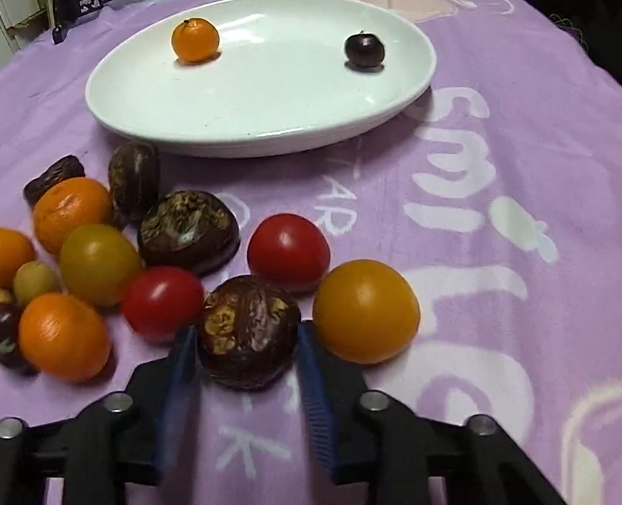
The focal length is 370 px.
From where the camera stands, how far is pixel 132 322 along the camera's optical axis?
0.413 feet

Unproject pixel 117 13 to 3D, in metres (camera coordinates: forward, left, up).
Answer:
(0.462, 0.307, 0.406)

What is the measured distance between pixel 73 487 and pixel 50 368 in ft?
0.275

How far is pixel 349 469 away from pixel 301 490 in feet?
0.178

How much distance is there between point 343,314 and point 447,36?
33.0 centimetres

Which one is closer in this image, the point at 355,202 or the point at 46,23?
the point at 355,202

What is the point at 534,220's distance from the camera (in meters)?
0.170

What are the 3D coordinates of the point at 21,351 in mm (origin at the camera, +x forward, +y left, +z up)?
(112, 114, -42)

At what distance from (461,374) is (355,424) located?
0.075m

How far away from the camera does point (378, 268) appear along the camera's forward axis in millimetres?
125

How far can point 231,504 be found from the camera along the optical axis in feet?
0.323

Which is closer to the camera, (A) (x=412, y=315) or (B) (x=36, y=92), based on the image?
(A) (x=412, y=315)

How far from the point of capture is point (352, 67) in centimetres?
25.6

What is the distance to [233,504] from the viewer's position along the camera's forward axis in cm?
9.8

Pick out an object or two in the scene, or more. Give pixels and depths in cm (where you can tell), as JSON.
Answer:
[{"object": "orange fruit", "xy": [366, 311], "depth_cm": 11.5}, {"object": "white dish", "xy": [252, 129]}, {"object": "purple-covered worktop", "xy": [523, 147], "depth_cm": 20.4}, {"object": "red tomato", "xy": [162, 303], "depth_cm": 12.4}]

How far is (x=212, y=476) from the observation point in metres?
0.105

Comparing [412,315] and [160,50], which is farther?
[160,50]

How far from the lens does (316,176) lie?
194 mm
